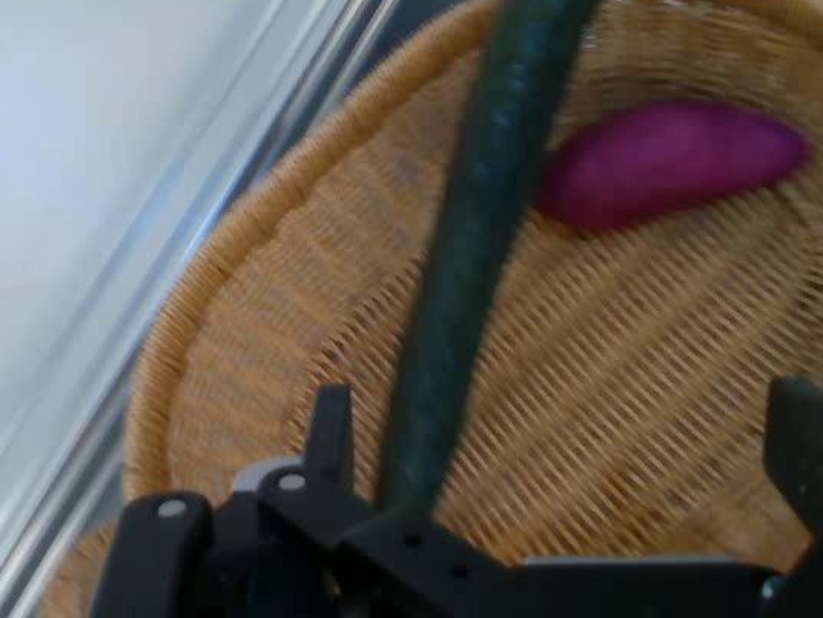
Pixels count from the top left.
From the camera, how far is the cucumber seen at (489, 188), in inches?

Seen from the camera, the cucumber seen at (489, 188) lies at a depth of 15.2 inches.

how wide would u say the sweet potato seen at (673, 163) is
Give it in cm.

The true width of the sweet potato seen at (673, 163) is 4.9 centimetres.

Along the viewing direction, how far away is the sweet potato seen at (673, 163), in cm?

From the viewpoint of this photo, the sweet potato seen at (673, 163) is 38.9 centimetres away.

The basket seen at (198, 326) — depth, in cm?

The camera sees the basket seen at (198, 326) at a depth of 43.3 centimetres.

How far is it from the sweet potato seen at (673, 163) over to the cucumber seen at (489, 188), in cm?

Between the sweet potato seen at (673, 163) and the cucumber seen at (489, 188), the distance is 7.8 centimetres.

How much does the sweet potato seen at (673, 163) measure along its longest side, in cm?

The maximum extent of the sweet potato seen at (673, 163) is roughly 10.5 centimetres.

